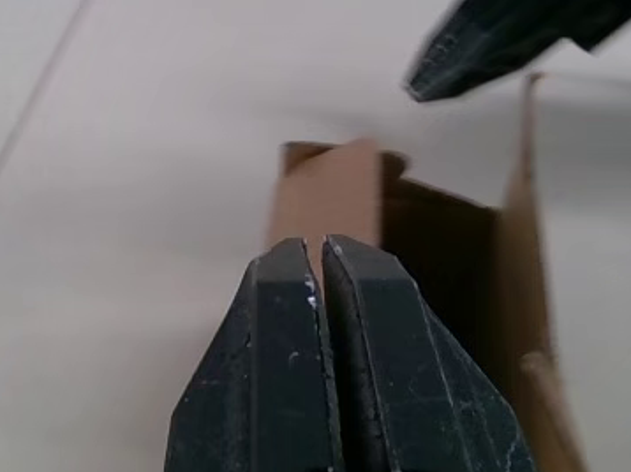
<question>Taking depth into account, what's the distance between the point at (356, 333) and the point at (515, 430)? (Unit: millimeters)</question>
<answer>17 mm</answer>
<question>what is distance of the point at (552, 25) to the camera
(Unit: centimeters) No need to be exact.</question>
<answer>24 cm</answer>
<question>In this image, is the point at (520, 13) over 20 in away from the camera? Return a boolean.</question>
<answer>false</answer>
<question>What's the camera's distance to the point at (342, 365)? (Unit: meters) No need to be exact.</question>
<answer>0.07 m</answer>
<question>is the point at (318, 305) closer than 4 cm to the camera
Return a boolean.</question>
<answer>false</answer>
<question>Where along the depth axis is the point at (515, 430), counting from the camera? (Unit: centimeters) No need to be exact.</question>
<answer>7 cm</answer>
